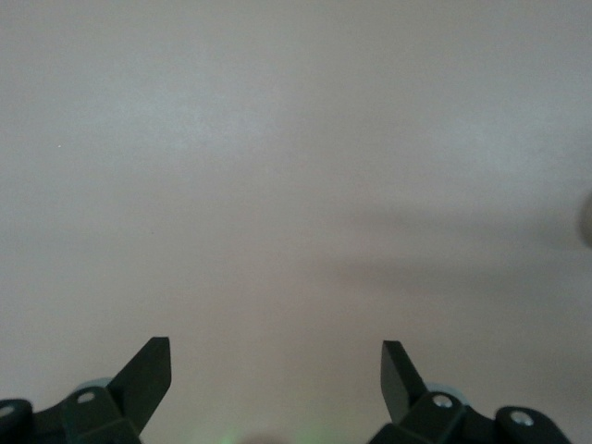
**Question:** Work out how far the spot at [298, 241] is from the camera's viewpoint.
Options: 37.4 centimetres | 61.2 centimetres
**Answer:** 61.2 centimetres

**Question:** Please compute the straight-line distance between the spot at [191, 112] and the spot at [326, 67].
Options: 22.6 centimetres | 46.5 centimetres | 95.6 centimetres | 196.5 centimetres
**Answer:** 22.6 centimetres

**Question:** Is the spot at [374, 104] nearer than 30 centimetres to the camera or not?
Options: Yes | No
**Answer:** No

